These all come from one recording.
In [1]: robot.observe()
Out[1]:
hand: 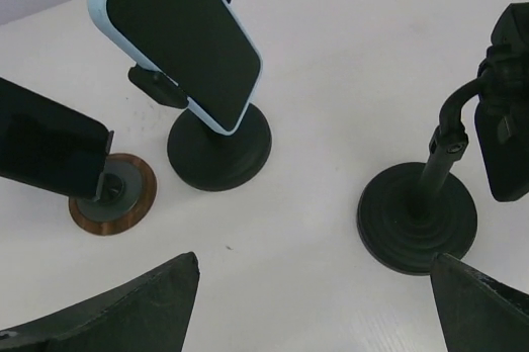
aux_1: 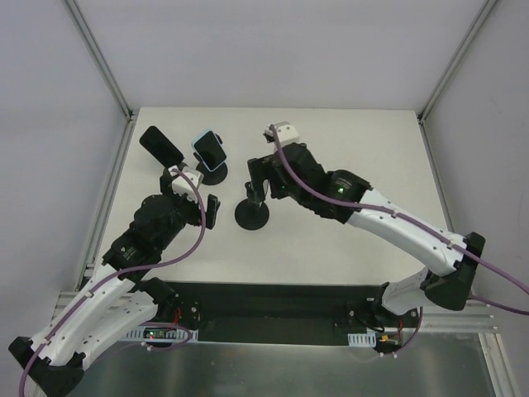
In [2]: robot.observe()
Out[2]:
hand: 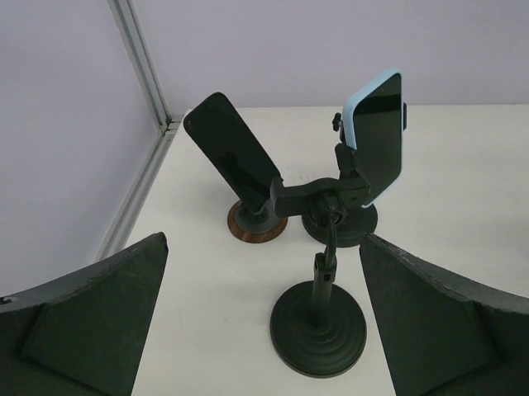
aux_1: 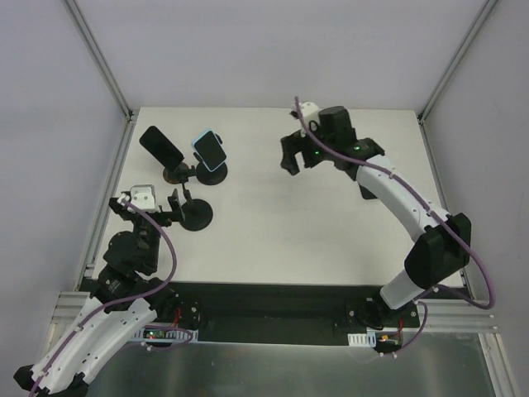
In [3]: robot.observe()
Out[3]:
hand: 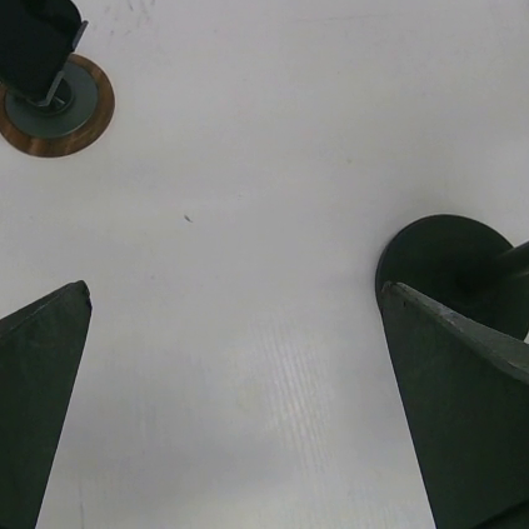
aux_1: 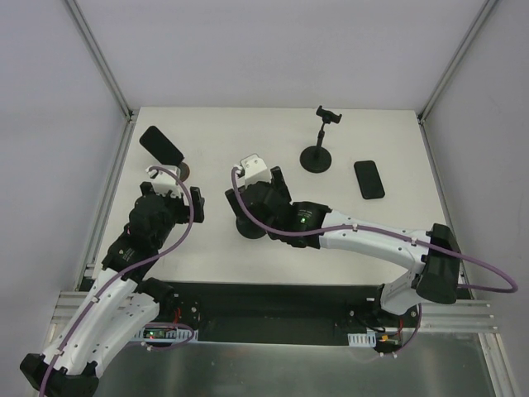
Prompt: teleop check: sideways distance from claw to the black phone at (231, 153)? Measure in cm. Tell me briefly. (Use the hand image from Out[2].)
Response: Approximately 4 cm left.

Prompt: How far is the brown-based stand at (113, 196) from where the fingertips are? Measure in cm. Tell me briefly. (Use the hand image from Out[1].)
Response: 33 cm in a straight line.

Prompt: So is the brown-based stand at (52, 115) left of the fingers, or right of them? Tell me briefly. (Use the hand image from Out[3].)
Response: My answer: left.

